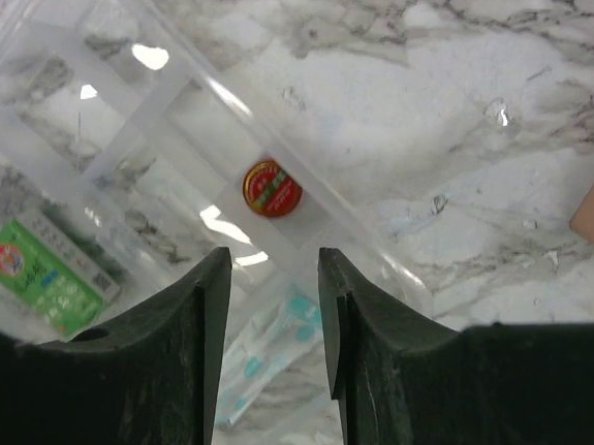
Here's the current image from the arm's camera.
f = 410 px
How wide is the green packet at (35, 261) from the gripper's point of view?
Probably around 3.4 cm.

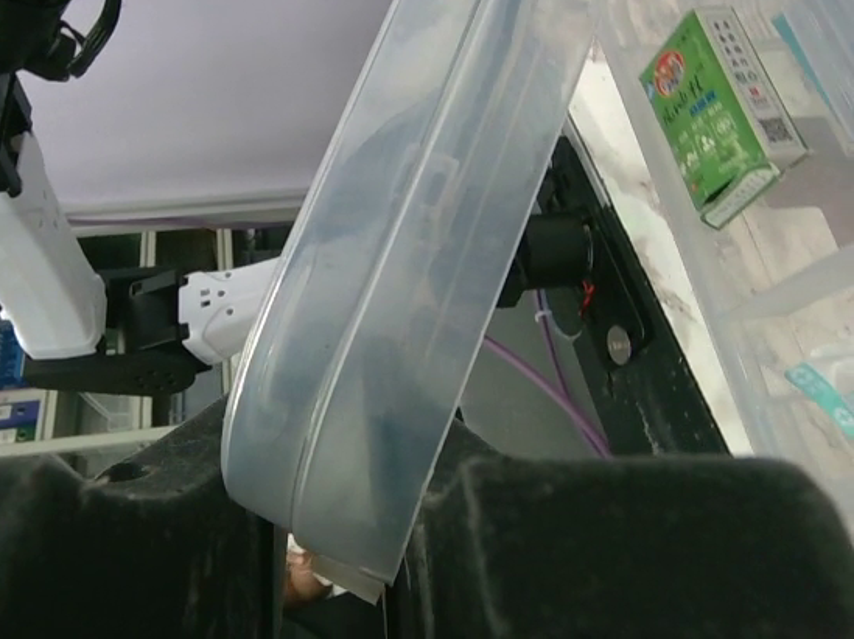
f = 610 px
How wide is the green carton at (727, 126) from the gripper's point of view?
Probably around 3.4 cm.

